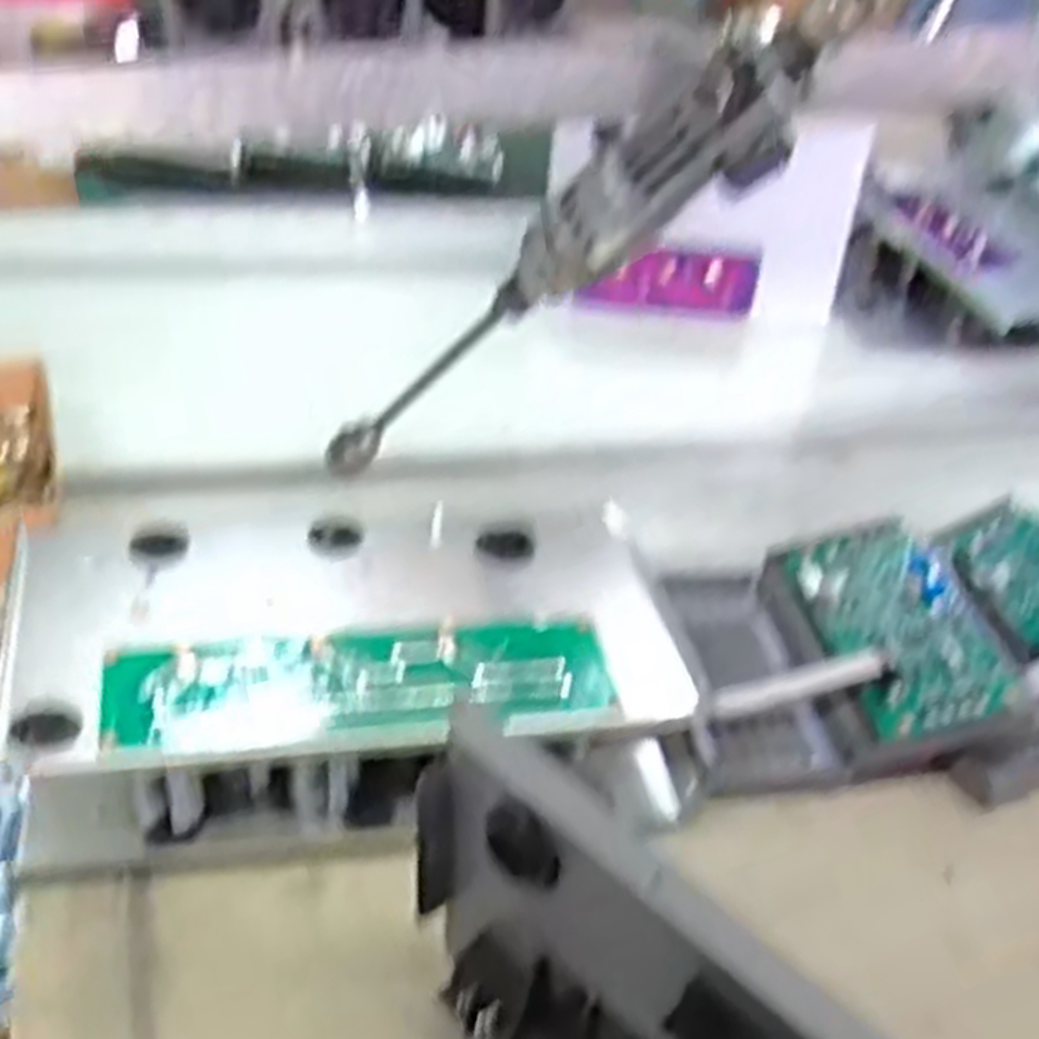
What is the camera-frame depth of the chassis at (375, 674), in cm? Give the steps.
Edges: (0, 734), (700, 665)
Real size parallel to the image plane ~ 32.2 cm
Size in the image = sqrt((700 - 0)**2 + (734 - 665)**2) = 703 px
Focal length ~ 1180 px
Depth = focal length * real size / size in the image = 1180 * 32.2 / 703 = 54.0 cm
